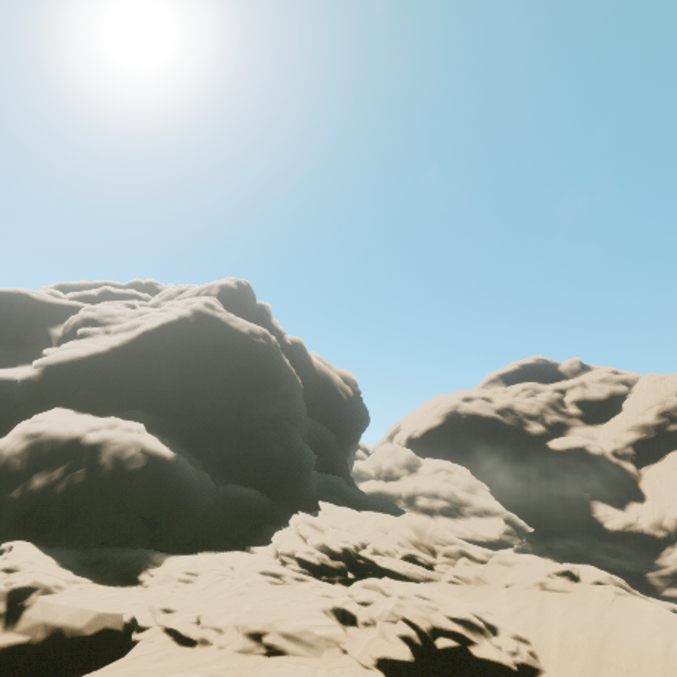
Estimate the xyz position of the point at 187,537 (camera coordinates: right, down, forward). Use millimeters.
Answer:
(-8778, 11586, 25750)

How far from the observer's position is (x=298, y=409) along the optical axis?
49.2m

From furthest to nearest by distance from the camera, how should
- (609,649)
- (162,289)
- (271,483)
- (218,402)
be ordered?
(162,289)
(218,402)
(271,483)
(609,649)

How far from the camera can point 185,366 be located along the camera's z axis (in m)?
38.7

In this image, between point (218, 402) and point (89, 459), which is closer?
point (89, 459)

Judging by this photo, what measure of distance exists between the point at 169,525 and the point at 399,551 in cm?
1293

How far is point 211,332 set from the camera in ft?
140

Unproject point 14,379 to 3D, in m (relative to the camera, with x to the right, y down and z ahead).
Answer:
(-23.29, 3.09, 32.14)

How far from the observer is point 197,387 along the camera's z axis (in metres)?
38.3

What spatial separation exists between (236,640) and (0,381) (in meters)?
29.9

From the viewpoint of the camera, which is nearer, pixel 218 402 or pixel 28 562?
pixel 28 562

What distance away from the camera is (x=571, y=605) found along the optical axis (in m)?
14.2

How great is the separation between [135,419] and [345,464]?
110ft

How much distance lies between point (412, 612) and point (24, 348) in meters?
41.6

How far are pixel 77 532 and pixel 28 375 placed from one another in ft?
50.2

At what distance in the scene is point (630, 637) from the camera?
11.1 metres

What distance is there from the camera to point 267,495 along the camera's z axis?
33.3 metres

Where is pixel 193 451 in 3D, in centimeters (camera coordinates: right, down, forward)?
(-1089, 855, 3391)

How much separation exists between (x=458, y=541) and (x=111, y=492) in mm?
16881

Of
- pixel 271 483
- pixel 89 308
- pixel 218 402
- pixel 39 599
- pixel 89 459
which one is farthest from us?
pixel 89 308

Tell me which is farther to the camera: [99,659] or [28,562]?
[28,562]

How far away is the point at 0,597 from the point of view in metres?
14.0

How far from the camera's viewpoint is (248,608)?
43.0 ft
